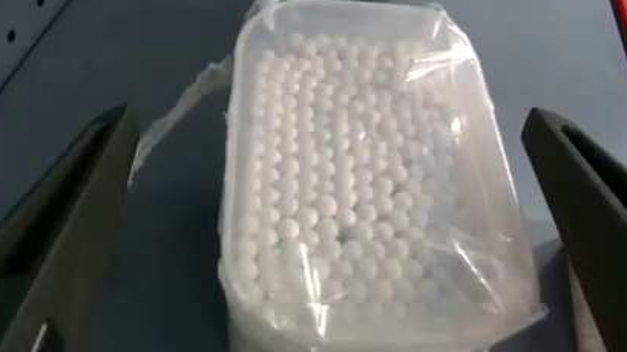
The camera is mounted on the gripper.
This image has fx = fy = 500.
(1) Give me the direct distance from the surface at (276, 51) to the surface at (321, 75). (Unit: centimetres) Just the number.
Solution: 1.3
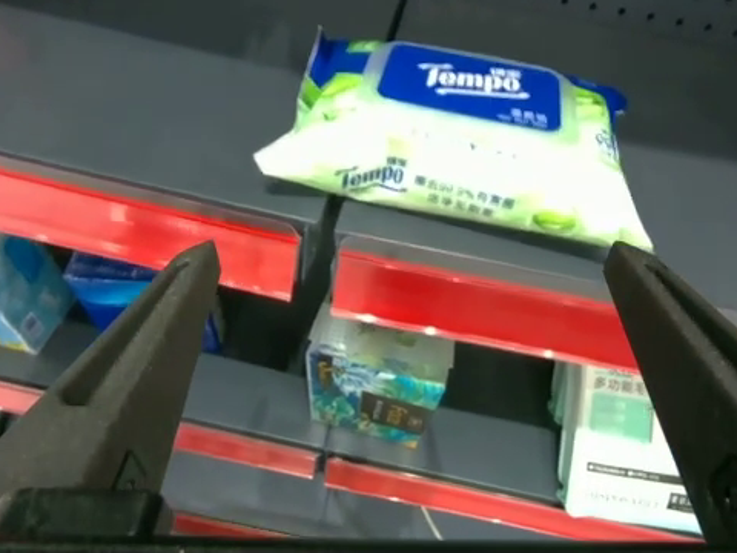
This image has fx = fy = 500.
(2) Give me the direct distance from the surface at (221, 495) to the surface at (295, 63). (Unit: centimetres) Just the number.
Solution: 58.6
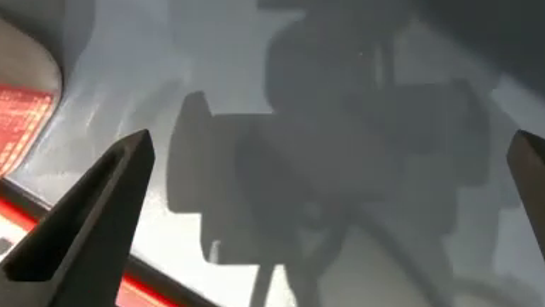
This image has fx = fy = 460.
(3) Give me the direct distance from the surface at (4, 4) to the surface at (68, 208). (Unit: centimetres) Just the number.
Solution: 11.5
